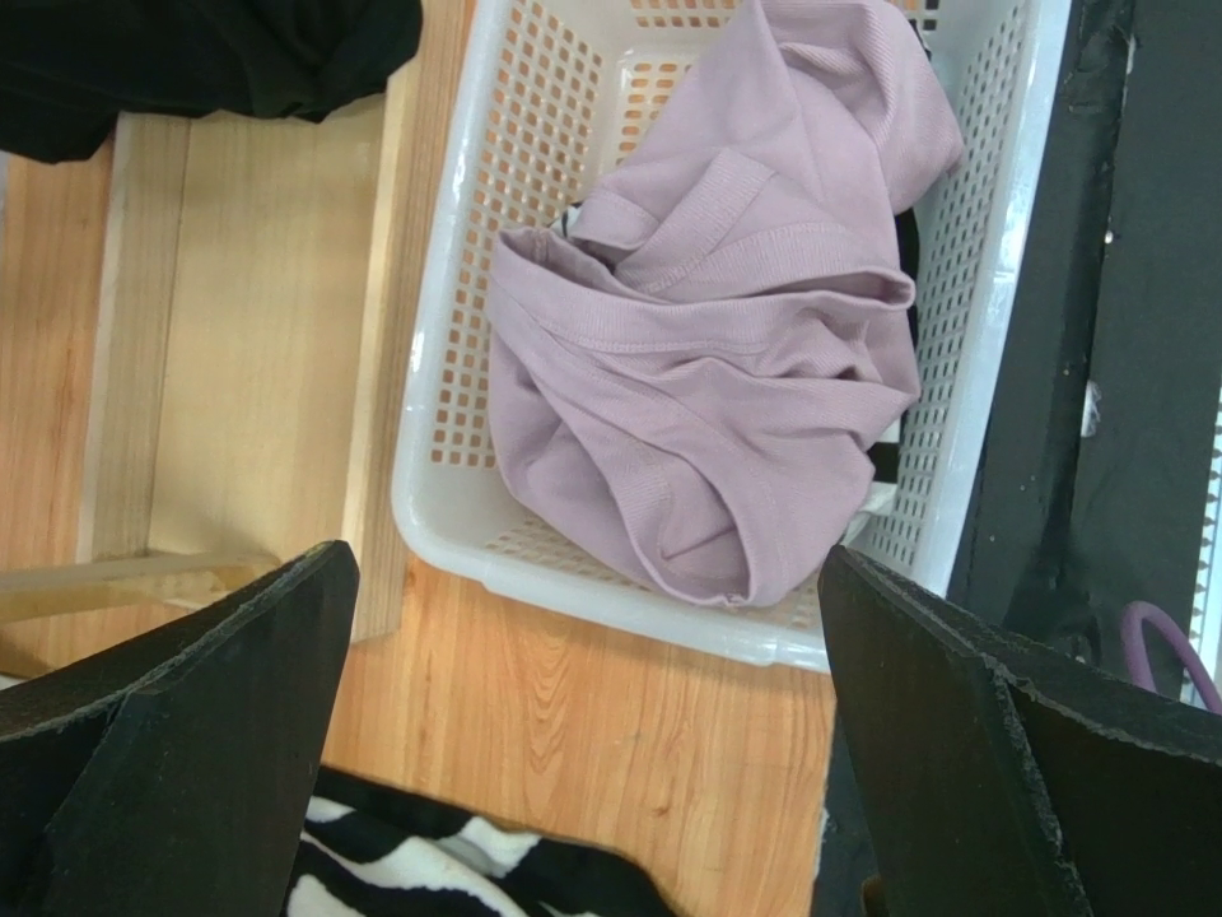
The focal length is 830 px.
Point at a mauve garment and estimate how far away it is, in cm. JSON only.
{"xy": [708, 377], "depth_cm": 36.3}
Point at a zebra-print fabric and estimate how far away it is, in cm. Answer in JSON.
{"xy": [402, 857], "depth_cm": 49.9}
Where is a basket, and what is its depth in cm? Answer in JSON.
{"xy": [577, 61], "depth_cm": 46.6}
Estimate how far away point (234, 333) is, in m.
0.590
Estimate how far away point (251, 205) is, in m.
0.587
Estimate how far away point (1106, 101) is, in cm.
40.4
